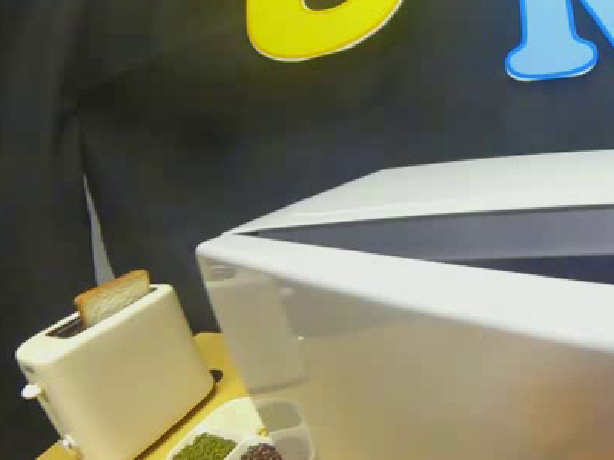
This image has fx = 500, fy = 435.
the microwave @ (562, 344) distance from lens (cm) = 10.6
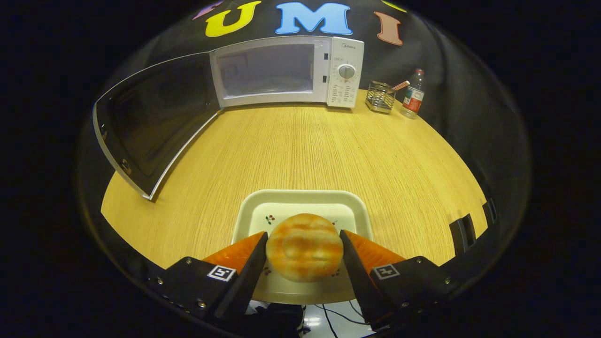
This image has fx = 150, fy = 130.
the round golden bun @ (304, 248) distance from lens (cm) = 10.3
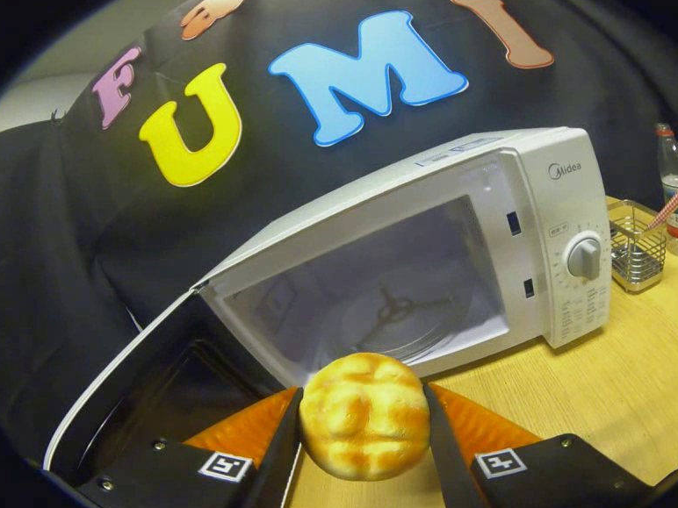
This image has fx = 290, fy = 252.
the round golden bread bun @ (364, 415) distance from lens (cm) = 9.9
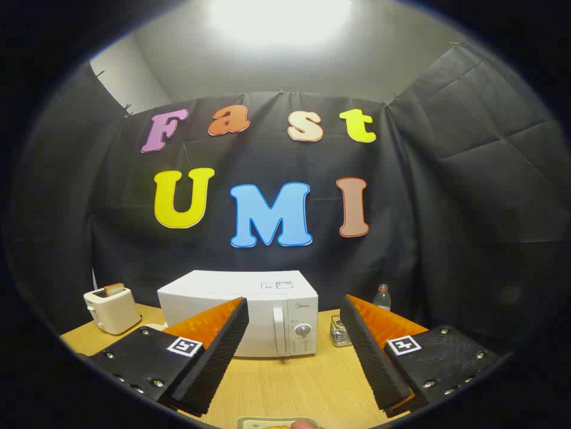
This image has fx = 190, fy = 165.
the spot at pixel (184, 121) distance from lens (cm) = 86.7
